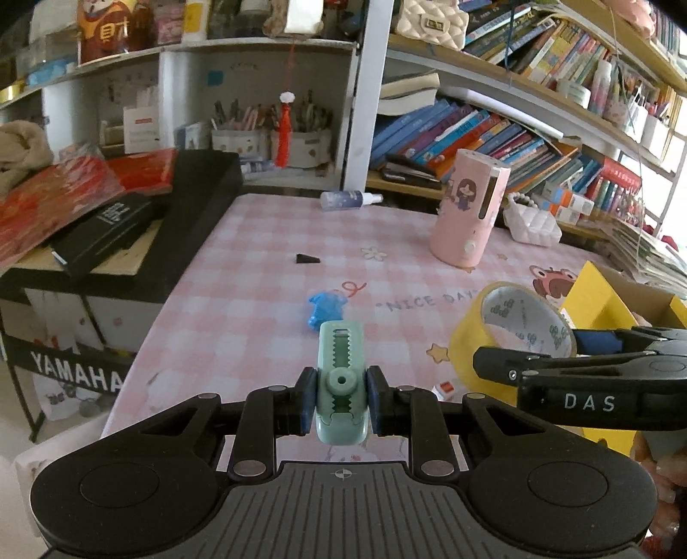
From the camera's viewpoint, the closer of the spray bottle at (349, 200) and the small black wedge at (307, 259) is the small black wedge.
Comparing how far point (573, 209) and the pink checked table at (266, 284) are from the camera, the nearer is the pink checked table at (266, 284).
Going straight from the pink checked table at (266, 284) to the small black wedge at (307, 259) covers 7.1 cm.
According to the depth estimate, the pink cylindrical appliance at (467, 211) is 40.8 cm from the camera.
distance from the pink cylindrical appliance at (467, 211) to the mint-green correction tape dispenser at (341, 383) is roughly 36.4 cm
